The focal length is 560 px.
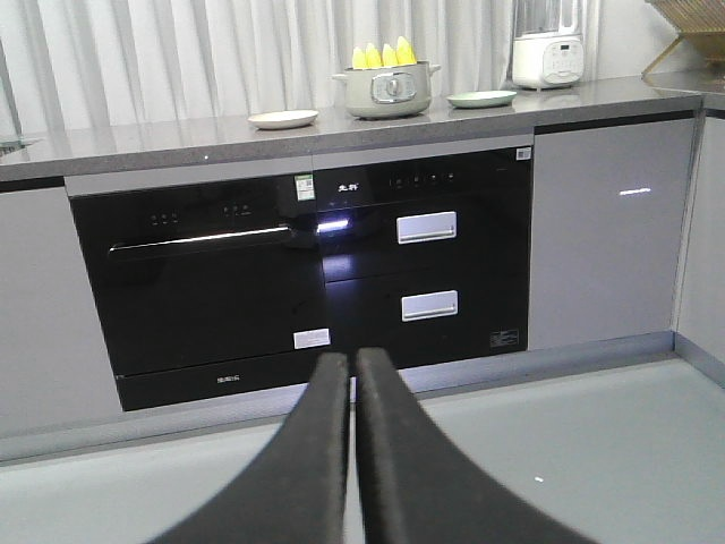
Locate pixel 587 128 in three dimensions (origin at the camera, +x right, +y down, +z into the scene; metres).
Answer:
(0.619, -0.315, 1.486)

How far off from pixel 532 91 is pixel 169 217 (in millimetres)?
1226

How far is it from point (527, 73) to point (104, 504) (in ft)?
5.827

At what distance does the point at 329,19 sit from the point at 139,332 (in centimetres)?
115.6

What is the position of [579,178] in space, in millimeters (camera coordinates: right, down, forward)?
(618, -190, 1533)

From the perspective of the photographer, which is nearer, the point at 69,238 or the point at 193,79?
the point at 69,238

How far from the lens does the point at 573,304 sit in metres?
1.677

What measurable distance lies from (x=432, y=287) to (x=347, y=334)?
0.276 meters

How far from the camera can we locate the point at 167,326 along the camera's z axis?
4.932 feet

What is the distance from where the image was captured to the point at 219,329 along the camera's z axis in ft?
5.019

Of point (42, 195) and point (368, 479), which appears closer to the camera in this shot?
point (368, 479)

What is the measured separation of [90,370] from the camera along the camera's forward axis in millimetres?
1514

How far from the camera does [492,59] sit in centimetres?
201.8

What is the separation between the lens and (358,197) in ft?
4.798

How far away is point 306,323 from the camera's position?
1566mm

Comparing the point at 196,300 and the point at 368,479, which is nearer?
the point at 368,479

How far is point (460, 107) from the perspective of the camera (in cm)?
160.9

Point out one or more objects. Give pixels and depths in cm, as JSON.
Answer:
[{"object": "white cabinet", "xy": [606, 231], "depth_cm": 160.6}]
